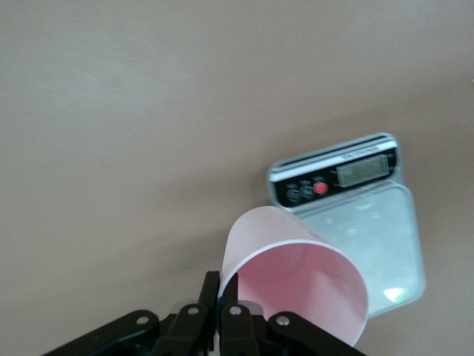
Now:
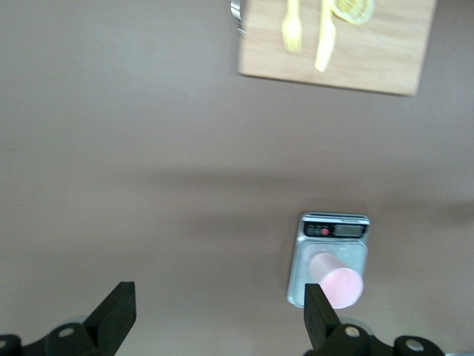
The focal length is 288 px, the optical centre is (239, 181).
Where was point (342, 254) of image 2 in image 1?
[368, 216]
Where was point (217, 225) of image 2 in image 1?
[128, 241]
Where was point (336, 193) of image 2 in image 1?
[319, 113]
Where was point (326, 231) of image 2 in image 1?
[322, 187]
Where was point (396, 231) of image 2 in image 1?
[452, 144]
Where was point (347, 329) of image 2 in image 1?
on the gripper
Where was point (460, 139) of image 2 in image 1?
out of view
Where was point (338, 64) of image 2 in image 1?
out of view
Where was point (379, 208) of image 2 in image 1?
[407, 112]
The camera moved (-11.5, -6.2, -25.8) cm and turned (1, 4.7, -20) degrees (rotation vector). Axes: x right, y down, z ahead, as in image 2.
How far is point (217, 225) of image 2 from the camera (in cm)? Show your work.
Match in image 1: (128, 241)
Lens distortion: small
Corrected for the turn = (128, 241) rotated by (-1, -4.7, 20) degrees = (84, 201)
Shift in x = 84 - 217 = -133 px
Pixels from centre = 84 - 239 = -155 px
Depth = (focal length * move right - pixels from centre * move ahead) / shift = (288 * (-11.5) - (-155) * (-25.8)) / (-133) = (-3312 - 3999) / (-133) = -7311 / (-133) = 55.0 cm
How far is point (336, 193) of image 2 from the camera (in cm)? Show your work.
Match in image 1: (319, 113)
Lens distortion: small
Corrected for the turn = (319, 113) rotated by (-1, -4.7, 20) degrees = (311, 146)
Shift in y = 146 - 193 = -47 px
Pixels from centre = 146 - 181 = -35 px
Depth = (focal length * move down - pixels from centre * move ahead) / shift = (288 * (-6.2) - (-35) * (-25.8)) / (-47) = (-1785.6 - 903) / (-47) = -2688.6 / (-47) = 57.2 cm
